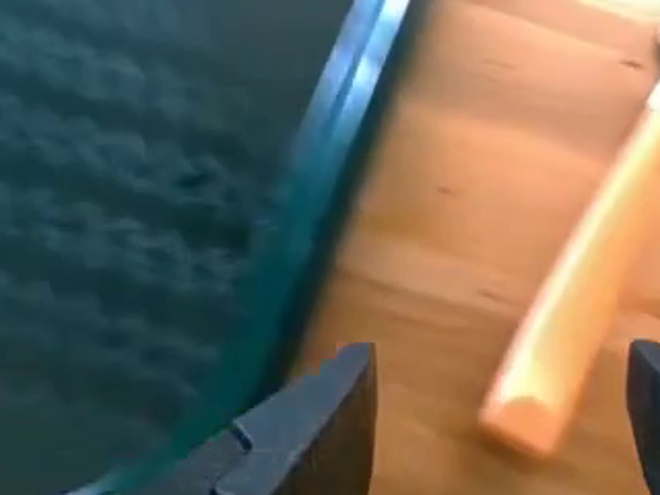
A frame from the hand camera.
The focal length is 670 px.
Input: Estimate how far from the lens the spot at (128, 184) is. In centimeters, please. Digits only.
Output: 19.1
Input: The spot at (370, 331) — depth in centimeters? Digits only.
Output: 17.7
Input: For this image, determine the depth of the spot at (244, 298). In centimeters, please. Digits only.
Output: 17.7
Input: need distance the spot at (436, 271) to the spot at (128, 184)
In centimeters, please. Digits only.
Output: 8.6
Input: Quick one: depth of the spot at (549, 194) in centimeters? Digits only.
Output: 19.1
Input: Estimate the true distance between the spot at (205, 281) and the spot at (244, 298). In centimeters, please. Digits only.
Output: 1.1
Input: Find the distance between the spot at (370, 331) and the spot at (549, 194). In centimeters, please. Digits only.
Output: 6.8
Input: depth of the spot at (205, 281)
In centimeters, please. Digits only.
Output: 18.0
